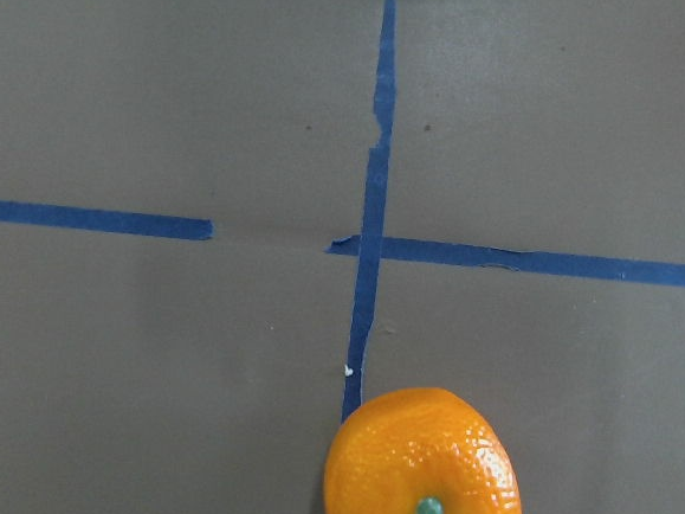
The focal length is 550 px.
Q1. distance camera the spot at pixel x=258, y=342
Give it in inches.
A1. ~9.7 inches

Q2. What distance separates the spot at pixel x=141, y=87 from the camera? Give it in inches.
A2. ~10.2 inches

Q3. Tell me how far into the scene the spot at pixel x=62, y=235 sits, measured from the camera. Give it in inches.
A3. ~10.0 inches

